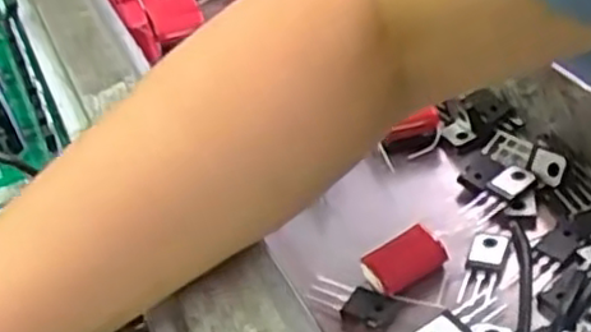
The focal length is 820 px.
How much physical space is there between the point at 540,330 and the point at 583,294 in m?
0.022

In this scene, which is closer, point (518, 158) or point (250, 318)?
point (250, 318)

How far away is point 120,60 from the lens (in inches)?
16.31

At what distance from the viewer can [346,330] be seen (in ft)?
1.102

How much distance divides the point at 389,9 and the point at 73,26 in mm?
226

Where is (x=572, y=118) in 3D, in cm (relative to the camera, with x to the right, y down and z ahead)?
(12.6, -2.2, 36.7)

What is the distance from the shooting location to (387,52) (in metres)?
0.284

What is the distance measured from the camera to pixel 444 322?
1.056ft

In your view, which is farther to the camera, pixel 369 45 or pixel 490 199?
pixel 490 199

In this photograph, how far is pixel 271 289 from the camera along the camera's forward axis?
0.282m

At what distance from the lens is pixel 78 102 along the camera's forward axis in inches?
15.64

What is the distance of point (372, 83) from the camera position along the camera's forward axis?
11.32 inches

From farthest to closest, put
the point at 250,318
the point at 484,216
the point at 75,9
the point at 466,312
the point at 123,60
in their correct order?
the point at 75,9, the point at 123,60, the point at 484,216, the point at 466,312, the point at 250,318

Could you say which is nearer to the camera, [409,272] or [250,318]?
[250,318]

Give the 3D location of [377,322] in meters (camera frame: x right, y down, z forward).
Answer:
(0.034, 0.064, 0.333)

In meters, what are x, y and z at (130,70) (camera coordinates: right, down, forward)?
(-0.080, -0.046, 0.405)

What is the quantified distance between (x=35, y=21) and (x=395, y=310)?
10.88 inches

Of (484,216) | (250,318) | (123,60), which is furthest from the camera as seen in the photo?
(123,60)

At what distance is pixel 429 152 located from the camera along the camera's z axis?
0.408 meters

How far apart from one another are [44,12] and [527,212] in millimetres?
293

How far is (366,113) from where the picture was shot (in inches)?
11.51

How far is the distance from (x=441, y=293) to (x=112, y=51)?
20.7 cm

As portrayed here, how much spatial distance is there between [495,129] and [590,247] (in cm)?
8.6
